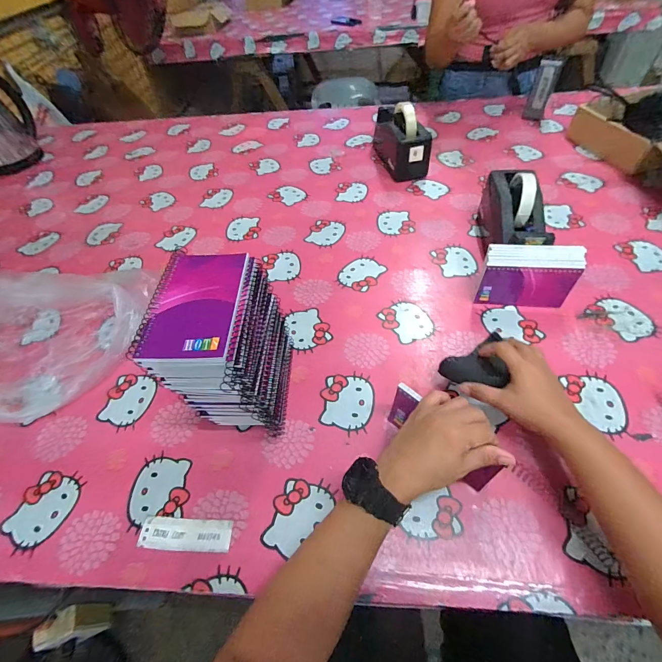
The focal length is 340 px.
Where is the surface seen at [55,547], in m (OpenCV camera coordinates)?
(-0.317, 0.249, 0.388)

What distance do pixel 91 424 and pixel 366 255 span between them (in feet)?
1.699

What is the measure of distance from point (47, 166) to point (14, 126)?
0.442 feet

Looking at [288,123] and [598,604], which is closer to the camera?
[598,604]

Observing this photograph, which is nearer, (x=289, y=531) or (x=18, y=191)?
(x=289, y=531)

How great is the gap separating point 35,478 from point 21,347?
259 mm

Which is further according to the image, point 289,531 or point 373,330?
point 373,330

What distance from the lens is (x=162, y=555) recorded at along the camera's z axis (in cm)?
37.6

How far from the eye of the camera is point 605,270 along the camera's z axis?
0.561 metres

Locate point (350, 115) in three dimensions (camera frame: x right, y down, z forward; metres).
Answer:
(0.059, -0.653, 1.023)

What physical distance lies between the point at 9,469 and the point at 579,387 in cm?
76.5

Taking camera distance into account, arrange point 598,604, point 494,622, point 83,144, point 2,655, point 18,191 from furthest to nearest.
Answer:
point 83,144
point 18,191
point 2,655
point 494,622
point 598,604

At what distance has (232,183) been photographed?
0.834 metres

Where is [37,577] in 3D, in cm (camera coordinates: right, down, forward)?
(-32.6, 27.4, 37.4)

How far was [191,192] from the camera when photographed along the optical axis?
2.729ft

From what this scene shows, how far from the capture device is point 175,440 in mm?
452

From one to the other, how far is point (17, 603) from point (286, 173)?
1004 millimetres

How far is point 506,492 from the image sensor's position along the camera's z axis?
386 mm

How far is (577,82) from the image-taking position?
1762 millimetres

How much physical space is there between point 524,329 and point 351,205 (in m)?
0.438

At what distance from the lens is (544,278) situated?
48.7 cm

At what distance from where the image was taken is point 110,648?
0.823 m

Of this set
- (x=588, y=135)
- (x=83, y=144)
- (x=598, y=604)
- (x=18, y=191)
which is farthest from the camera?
(x=83, y=144)
